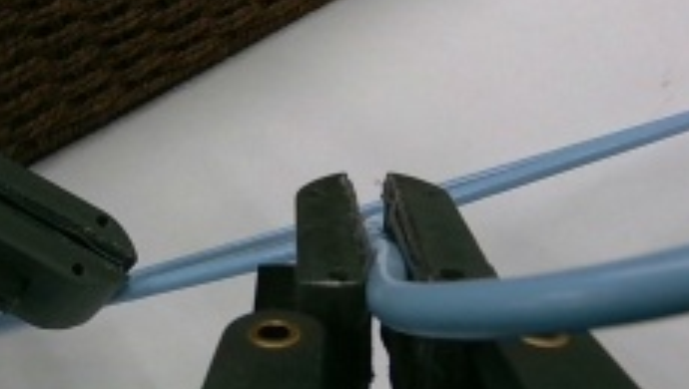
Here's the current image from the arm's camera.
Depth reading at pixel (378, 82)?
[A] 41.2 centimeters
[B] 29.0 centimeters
B
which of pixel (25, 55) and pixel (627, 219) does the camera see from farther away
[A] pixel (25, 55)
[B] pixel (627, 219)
A
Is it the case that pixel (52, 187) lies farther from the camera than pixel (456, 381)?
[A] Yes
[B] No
A
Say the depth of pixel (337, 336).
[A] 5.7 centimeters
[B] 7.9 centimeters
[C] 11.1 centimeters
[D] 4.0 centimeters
B
